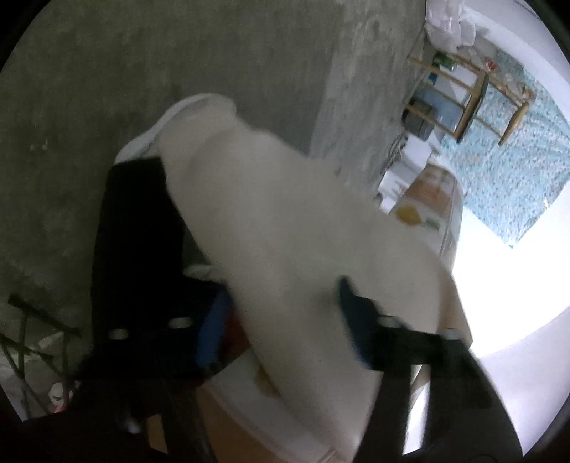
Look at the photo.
the depth at point (471, 213) in cm?
Answer:
142.8
Along the viewing direction, how far away is point (207, 337) in cm?
Answer:
6.9
Point (459, 138) is how far from the camera in cm?
Answer:
87.1
Please give distance of point (425, 107) from point (459, 138). Give it in cm.
Answer:
40.1
What's the distance to point (464, 222) from the camera position in cm?
Answer:
150.9
Tell me which of point (360, 317) and point (445, 90) sits nearer to the lens.
Answer:
point (360, 317)
Looking at this photo, what's the depth of point (425, 107) in cm?
Answer:
110.8
